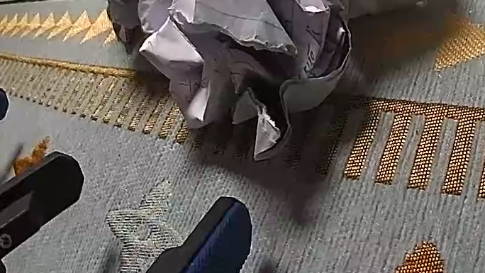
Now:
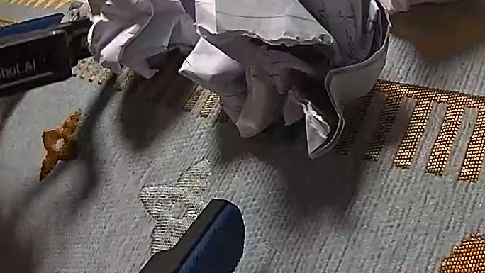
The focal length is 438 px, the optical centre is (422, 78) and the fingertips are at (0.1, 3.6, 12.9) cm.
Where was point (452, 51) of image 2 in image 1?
[397, 59]
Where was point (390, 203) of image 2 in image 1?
[342, 214]
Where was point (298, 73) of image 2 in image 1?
[256, 76]
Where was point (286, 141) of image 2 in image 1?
[238, 158]
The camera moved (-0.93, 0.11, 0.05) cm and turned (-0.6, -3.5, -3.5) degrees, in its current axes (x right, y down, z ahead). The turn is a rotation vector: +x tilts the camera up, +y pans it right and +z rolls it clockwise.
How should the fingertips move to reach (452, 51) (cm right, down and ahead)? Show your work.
Match in image 1: (397, 59)
Lens distortion: small
With the camera's turn undone = (397, 59) rotated by (0.6, 3.5, 3.5) degrees = (425, 54)
Parallax in x = 425 − 452 = -27 px
Pixels from centre = 425 − 422 = 3 px
Depth = (focal length × move right − pixels from centre × move ahead) ÷ parallax = (438 × (-0.93) − 3 × 0.05) ÷ (-27) = (-407.34 − 0.15) ÷ (-27) = -407.49 ÷ (-27) = 15.1 cm
Right of the camera = (x − centre x) × depth ÷ focal length = (452 − 422) × 15.1 ÷ 438 = 1.0 cm
Down from the camera = (y − centre y) × depth ÷ focal length = (51 − 78) × 15.1 ÷ 438 = -0.9 cm
Offset = (right, down, depth) − fingertips = (1.0, -0.9, 15.1) − (0.1, 3.6, 12.9) = (0.9, -4.5, 2.2) cm
Between the fingers? no
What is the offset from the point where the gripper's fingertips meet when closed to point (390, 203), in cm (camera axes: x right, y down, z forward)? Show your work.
Match in image 1: (342, 214)
Lens distortion: too large to triangulate
Depth ≈ 12.6 cm
Right of the camera = (x − centre x) × depth ÷ focal length = (390 − 422) × 12.6 ÷ 438 = -0.9 cm
Down from the camera = (y − centre y) × depth ÷ focal length = (203 − 78) × 12.6 ÷ 438 = 3.6 cm
Offset = (right, down, depth) − fingertips = (-0.9, 3.6, 12.6) − (0.1, 3.6, 12.9) = (-1.0, 0.0, -0.3) cm
Between the fingers? yes
